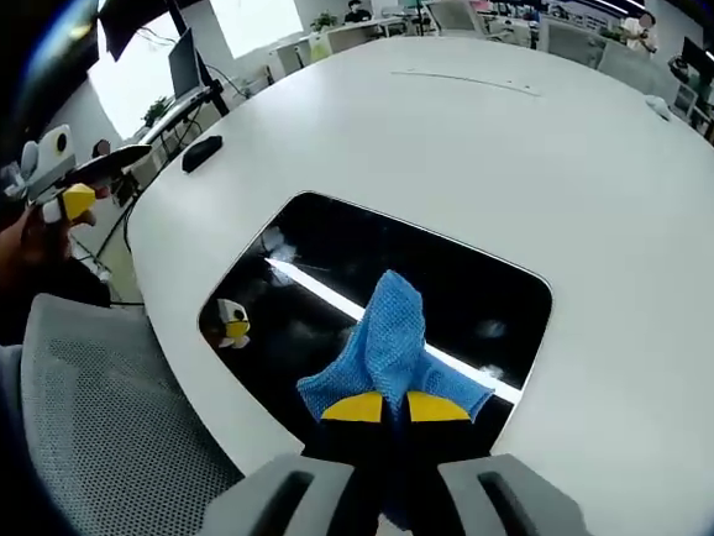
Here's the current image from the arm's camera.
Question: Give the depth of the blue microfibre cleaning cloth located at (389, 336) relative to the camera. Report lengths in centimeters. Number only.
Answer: 10.5

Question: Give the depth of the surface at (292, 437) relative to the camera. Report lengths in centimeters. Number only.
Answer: 13.1

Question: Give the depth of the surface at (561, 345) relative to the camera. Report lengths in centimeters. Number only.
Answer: 11.5

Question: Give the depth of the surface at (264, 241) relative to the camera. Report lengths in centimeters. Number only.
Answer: 22.2

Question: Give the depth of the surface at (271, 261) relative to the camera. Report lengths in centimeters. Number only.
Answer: 20.6

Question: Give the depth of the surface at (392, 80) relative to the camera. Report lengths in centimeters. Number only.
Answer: 40.4

